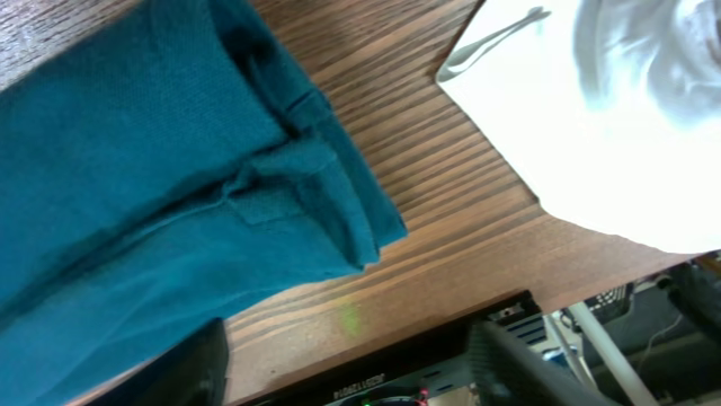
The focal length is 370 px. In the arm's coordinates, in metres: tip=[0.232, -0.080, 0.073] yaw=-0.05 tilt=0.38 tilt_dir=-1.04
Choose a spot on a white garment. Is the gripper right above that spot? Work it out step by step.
White garment: at (587, 89)
Where the gripper would land: (328, 208)
Error right in the image ~ 0.116 m
Error up in the image ~ 0.021 m
Image right, in the arm's axes = (cos(yaw), sin(yaw)) = (cos(-0.05), sin(-0.05)) = (0.999, -0.050)
Image up, in the arm's axes = (-sin(yaw), cos(yaw)) = (0.050, 0.999)
Move = error right * image right + error up * image up = 0.116 * (0.999, -0.050) + 0.021 * (0.050, 0.999) = (0.117, 0.015) m
New position = tip + move = (0.232, -0.080) + (0.117, 0.015) = (0.349, -0.065) m
Distance to move = sqrt(0.117**2 + 0.015**2) = 0.118 m
Lined up (within 0.02 m)? 0.118 >= 0.02, so no
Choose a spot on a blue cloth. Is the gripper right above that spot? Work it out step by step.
Blue cloth: at (194, 199)
Where the gripper would land: (328, 208)
Error right in the image ~ -0.047 m
Error up in the image ~ 0.003 m
Image right, in the arm's axes = (cos(yaw), sin(yaw)) = (cos(-0.05), sin(-0.05)) = (0.999, -0.050)
Image up, in the arm's axes = (-sin(yaw), cos(yaw)) = (0.050, 0.999)
Move = error right * image right + error up * image up = -0.047 * (0.999, -0.050) + 0.003 * (0.050, 0.999) = (-0.047, 0.005) m
New position = tip + move = (0.232, -0.080) + (-0.047, 0.005) = (0.185, -0.075) m
Distance to move = sqrt((-0.047)**2 + 0.005**2) = 0.047 m
Lined up (within 0.02 m)? 0.047 >= 0.02, so no
